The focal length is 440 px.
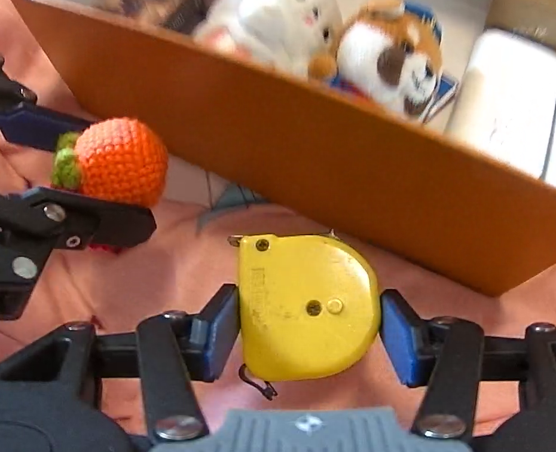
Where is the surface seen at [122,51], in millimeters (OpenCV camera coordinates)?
(-71, -76, 182)

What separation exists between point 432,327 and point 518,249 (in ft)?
0.282

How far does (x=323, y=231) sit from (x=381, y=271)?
3.9cm

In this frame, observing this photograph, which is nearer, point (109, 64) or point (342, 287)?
point (342, 287)

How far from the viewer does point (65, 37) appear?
197 millimetres

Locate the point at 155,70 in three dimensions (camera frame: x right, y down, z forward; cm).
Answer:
(-5.4, -6.7, 18.3)

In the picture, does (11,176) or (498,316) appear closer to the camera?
(498,316)

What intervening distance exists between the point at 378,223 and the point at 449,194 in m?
0.055

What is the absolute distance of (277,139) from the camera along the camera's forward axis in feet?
0.602

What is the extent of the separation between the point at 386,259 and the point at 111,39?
0.557 ft

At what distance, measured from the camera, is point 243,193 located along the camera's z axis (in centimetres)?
25.2

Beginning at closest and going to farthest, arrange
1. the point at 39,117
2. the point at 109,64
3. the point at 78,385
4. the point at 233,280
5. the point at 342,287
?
the point at 78,385, the point at 342,287, the point at 39,117, the point at 109,64, the point at 233,280

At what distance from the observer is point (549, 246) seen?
149 mm

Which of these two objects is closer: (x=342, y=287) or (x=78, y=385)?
(x=78, y=385)

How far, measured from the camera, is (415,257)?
0.218 meters

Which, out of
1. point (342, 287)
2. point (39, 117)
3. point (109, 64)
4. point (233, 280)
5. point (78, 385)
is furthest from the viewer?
point (233, 280)

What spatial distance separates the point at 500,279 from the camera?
0.634 ft

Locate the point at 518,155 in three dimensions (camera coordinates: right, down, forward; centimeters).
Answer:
(12.9, -3.7, 21.5)

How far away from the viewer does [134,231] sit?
0.509 feet

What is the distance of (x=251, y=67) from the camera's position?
5.75 inches

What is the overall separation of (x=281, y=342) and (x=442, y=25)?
26.3cm

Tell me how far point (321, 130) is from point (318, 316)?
68mm

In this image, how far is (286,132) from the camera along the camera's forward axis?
0.570ft
